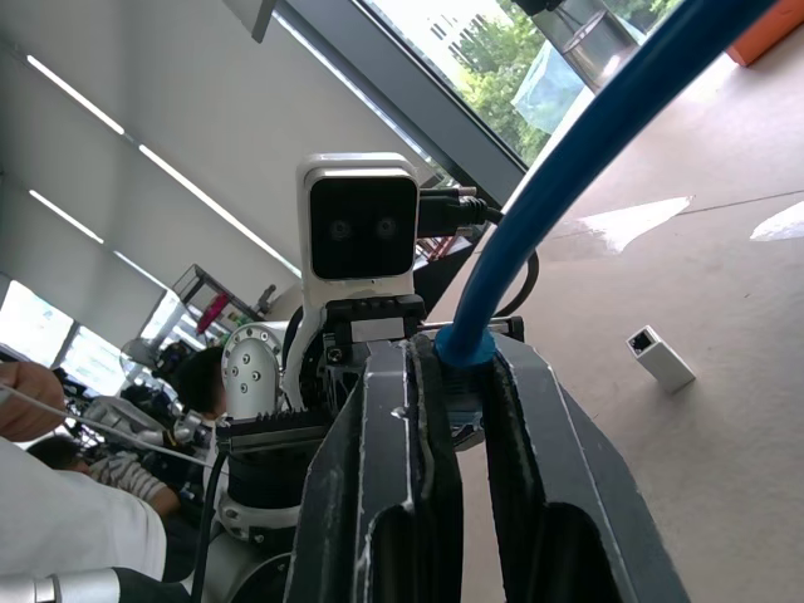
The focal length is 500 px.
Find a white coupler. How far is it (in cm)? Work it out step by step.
Location: (658, 358)
Endpoints: (648, 371), (671, 349)
Apparent span = sqrt((671 - 648)**2 + (371 - 349)**2) = 32 px
Actual span ~ 1.7 cm
Distance = focal length * actual span / apparent span = 500 * 1.7 / 32 = 26.6 cm
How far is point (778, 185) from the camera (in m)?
0.304
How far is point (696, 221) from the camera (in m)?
0.346
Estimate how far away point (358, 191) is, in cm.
18.3
